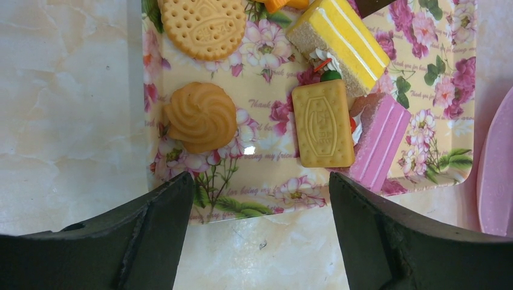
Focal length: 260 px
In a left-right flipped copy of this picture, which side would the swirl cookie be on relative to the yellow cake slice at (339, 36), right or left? right
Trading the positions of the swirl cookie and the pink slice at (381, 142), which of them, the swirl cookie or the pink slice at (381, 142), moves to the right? the swirl cookie
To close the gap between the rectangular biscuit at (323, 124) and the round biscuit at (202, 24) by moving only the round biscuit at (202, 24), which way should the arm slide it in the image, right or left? right
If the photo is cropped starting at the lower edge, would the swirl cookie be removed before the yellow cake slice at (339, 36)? yes
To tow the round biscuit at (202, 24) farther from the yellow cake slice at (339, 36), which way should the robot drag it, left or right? left
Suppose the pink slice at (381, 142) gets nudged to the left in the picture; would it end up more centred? yes
